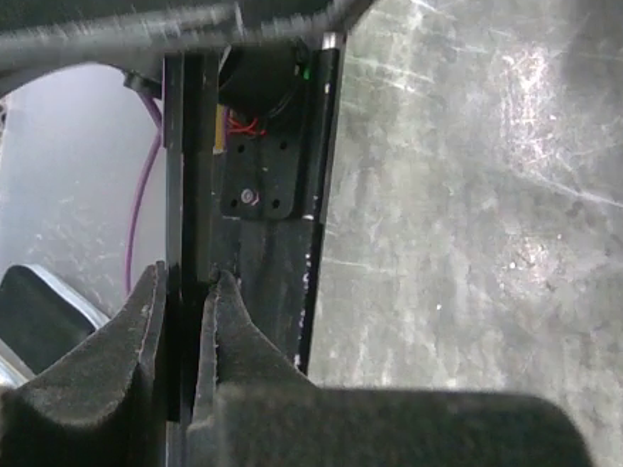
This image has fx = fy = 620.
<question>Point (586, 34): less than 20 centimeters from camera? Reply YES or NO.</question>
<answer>NO</answer>
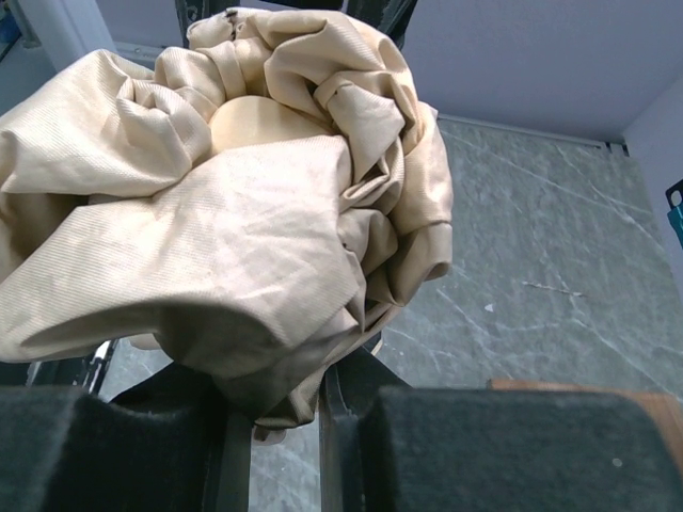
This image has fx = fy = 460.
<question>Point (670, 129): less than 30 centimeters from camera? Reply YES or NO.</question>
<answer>NO</answer>
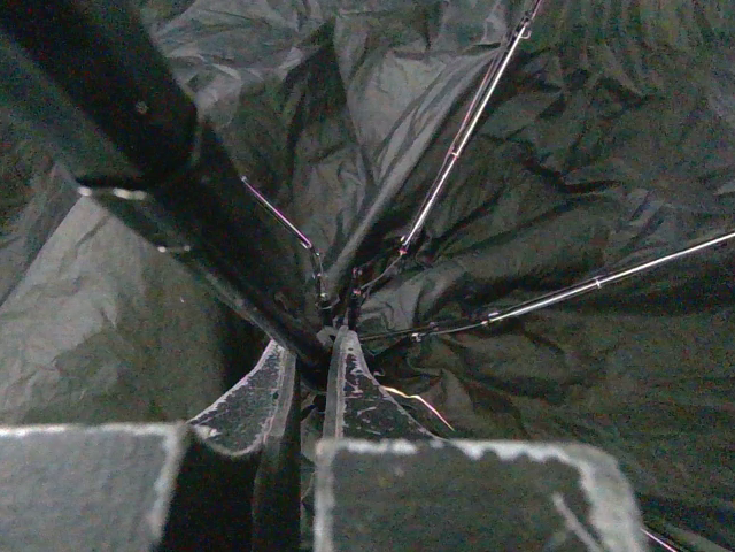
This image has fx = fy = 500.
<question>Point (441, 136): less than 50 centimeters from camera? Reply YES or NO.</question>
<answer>YES</answer>
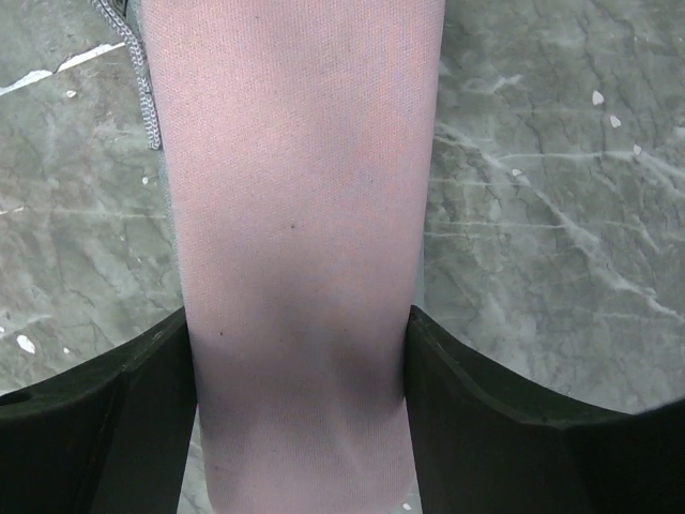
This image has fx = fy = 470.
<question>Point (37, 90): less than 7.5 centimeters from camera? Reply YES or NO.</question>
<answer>NO</answer>
